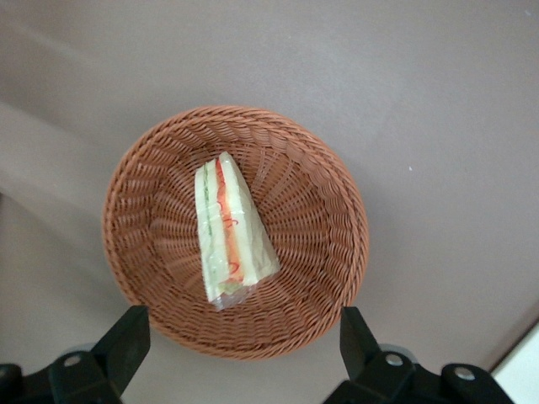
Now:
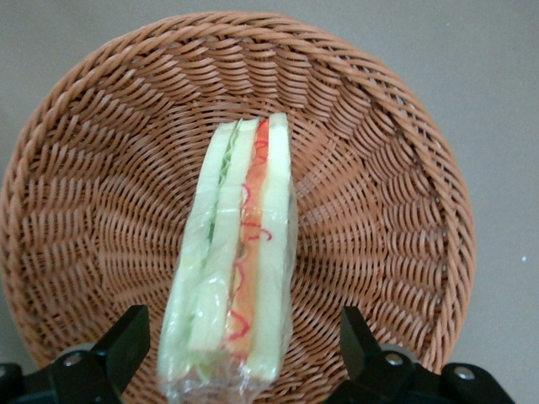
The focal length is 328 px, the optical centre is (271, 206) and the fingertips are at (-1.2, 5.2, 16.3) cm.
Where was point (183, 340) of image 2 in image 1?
[213, 281]
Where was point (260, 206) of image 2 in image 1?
[228, 209]
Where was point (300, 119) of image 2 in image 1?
[239, 146]
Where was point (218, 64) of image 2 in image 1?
[180, 140]
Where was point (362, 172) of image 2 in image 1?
[287, 161]
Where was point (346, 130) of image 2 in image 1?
[265, 142]
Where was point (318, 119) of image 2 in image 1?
[249, 142]
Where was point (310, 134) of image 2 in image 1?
[248, 152]
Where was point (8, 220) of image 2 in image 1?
[108, 243]
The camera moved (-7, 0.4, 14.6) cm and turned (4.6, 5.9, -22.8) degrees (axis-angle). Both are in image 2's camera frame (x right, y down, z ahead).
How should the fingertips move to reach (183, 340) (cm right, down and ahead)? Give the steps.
In image 1: (213, 281)
Lens distortion: small
Without the rotation = (213, 281) rotated by (-4.6, -5.9, 22.8) degrees = (145, 274)
Parallax in y = 274 - 340 = -66 px
Pixels from centre = 274 - 206 = 68 px
Depth = (focal length × move down - pixels from centre × move ahead) / parallax = (328 × 0.4 - 68 × 14.6) / (-66) = (131.2 - 992.8) / (-66) = -861.6 / (-66) = 13.1 cm
Right of the camera = (x - centre x) × depth / focal length = (183 - 271) × 13.1 / 328 = -3.5 cm
Down from the camera = (y - centre y) × depth / focal length = (340 - 206) × 13.1 / 328 = 5.4 cm
From the fingertips = (right, down, depth) - fingertips = (-3.5, 5.4, 13.1) - (-1.2, 5.2, 16.3) = (-2.3, 0.2, -3.2) cm
Between the fingers? maybe
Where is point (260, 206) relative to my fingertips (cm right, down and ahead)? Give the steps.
In image 1: (228, 209)
Lens distortion: small
Without the rotation = (228, 209) rotated by (-4.6, -5.9, 22.8) degrees = (191, 211)
Parallax in x = 191 - 260 = -69 px
Pixels from centre = 191 - 271 = -80 px
Depth = (focal length × move right - pixels from centre × move ahead) / parallax = (328 × (-7) - (-80) × 14.6) / (-69) = (-2296 - (-1168)) / (-69) = -1128 / (-69) = 16.3 cm
Right of the camera = (x - centre x) × depth / focal length = (260 - 271) × 16.3 / 328 = -0.5 cm
Down from the camera = (y - centre y) × depth / focal length = (206 - 206) × 16.3 / 328 = 0.0 cm
From the fingertips = (right, down, depth) - fingertips = (-0.5, 0.0, 16.3) - (-1.2, 5.2, 16.3) = (0.7, -5.2, 0.0) cm
Between the fingers? no
